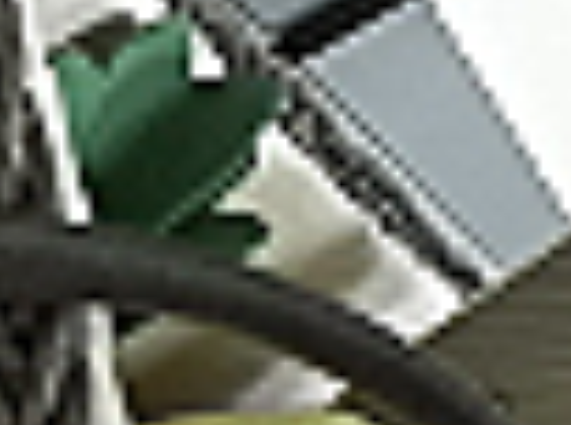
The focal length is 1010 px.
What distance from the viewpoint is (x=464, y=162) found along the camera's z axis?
1.075 m

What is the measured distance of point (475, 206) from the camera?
1.166 meters

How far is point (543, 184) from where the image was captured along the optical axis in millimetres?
1204

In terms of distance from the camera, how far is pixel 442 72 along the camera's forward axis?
3.052 ft

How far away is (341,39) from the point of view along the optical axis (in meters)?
0.796

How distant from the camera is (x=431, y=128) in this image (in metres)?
0.992
